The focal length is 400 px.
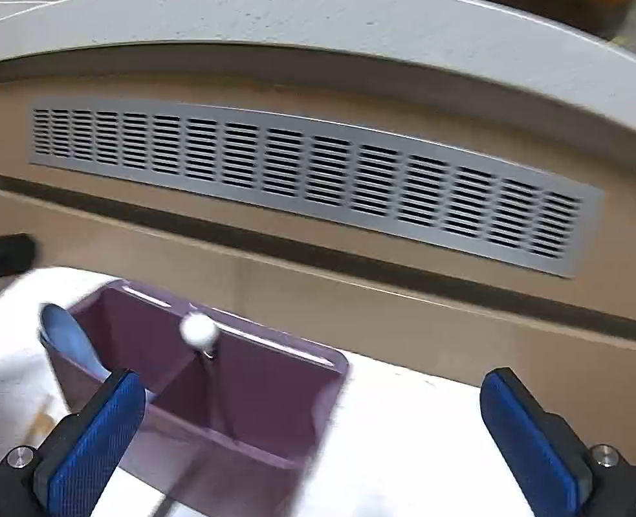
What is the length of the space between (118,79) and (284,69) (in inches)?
6.44

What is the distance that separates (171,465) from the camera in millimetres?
195

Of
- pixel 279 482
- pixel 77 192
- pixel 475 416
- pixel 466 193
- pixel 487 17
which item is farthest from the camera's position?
pixel 77 192

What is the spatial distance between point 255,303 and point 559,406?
12.88 inches

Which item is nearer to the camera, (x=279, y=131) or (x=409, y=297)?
(x=279, y=131)

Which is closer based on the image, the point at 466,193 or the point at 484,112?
the point at 484,112

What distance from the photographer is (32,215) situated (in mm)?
412

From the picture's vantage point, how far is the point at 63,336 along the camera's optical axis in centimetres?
21.2

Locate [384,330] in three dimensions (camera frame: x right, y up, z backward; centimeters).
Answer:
(5.9, -6.4, -34.7)

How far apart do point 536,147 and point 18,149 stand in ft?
1.79

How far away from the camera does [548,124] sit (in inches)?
9.52

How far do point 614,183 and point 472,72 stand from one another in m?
0.15

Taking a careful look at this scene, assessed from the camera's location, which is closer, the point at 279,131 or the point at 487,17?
the point at 487,17

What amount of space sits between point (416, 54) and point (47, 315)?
28.5 centimetres

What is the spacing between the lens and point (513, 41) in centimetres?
20.5

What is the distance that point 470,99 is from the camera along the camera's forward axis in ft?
0.83

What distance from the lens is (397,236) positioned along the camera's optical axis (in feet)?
1.01

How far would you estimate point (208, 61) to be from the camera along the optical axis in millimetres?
282

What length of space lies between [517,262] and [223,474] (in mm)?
258

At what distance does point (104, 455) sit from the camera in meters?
0.08

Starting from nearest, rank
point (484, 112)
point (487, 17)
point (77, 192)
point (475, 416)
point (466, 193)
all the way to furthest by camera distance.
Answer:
point (487, 17) < point (484, 112) < point (466, 193) < point (475, 416) < point (77, 192)

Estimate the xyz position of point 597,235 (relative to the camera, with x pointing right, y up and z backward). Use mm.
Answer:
(224, 17, -262)

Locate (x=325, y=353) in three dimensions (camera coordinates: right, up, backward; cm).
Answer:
(0.5, -5.7, -23.4)
